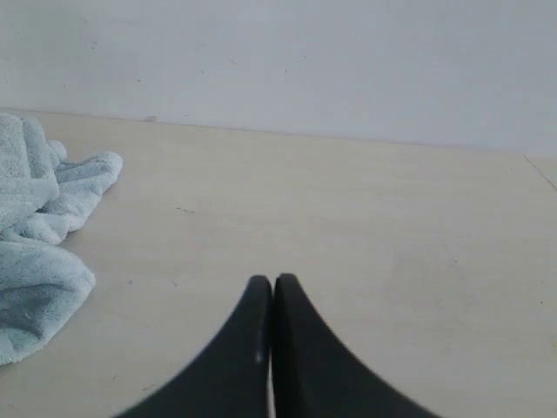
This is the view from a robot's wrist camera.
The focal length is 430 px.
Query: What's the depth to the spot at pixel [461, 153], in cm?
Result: I'd estimate 64.7 centimetres.
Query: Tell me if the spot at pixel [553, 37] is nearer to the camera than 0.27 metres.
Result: no
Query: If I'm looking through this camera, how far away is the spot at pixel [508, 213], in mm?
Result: It's about 511 millimetres away.
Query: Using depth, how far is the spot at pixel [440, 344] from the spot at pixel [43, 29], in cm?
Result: approx 62.4 centimetres
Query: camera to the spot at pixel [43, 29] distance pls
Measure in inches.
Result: Roughly 23.6 inches.
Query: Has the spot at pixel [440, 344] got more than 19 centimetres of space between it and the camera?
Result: yes
